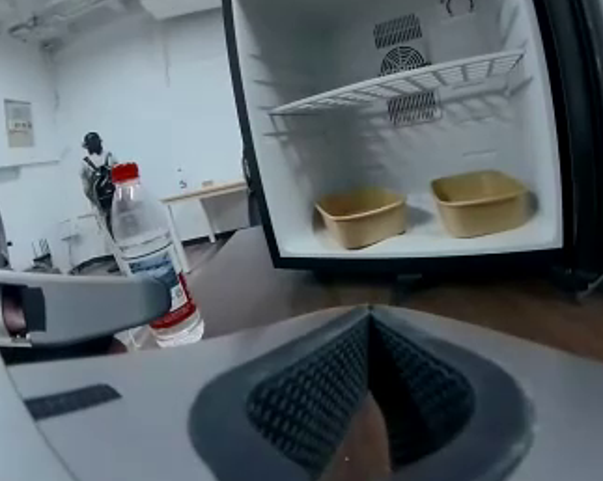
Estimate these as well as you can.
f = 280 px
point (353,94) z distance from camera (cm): 35
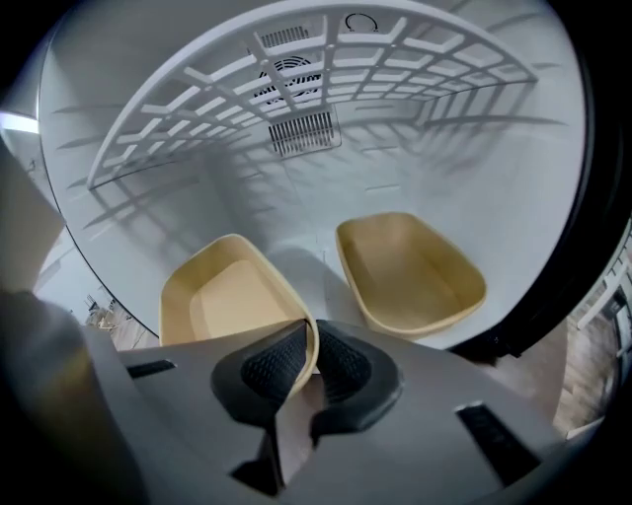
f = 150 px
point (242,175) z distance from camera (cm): 21
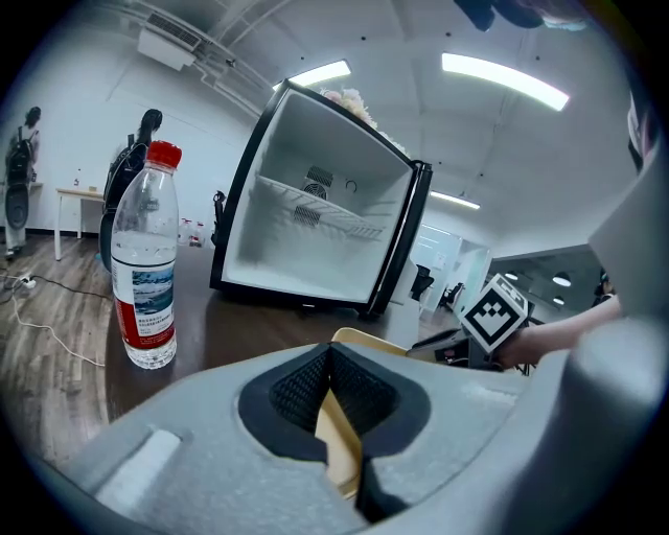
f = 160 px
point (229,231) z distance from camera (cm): 26
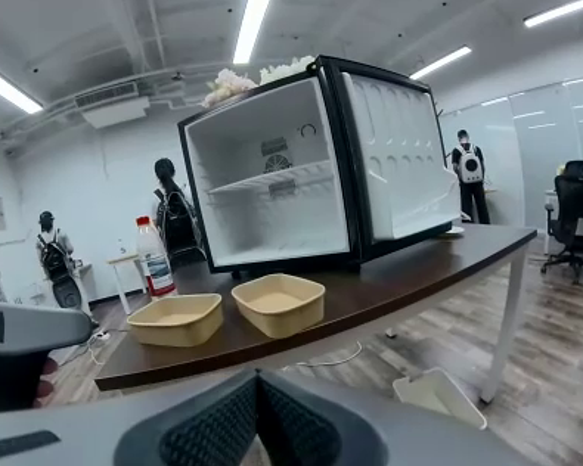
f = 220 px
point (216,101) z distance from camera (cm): 56
